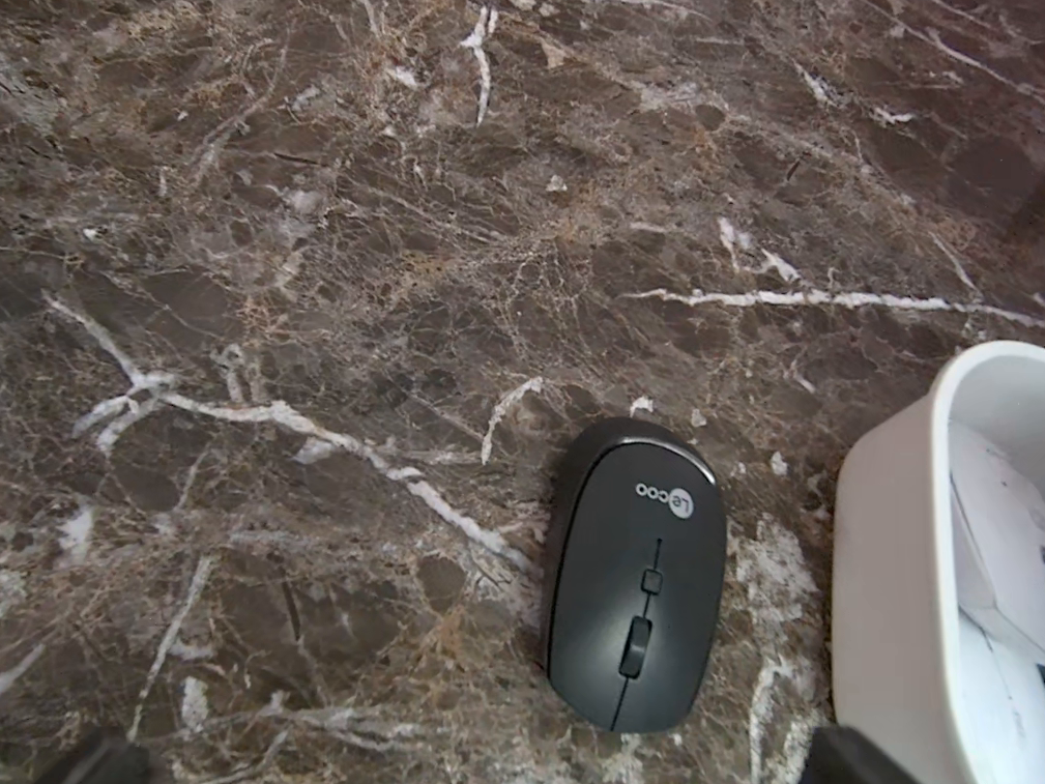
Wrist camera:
(1) the black mouse broader than 10 centimeters
[A] No
[B] Yes
Solution: A
(2) Can you estimate how far the black mouse at pixel (634, 576) is from the white storage box at pixel (890, 610)?
[A] 8.1 centimeters
[B] 5.0 centimeters
[C] 3.1 centimeters
Solution: A
(3) Depth of the white storage box from the viewer?
[A] 21.8 centimeters
[B] 121.3 centimeters
[C] 68.4 centimeters
[D] 38.6 centimeters
Solution: A
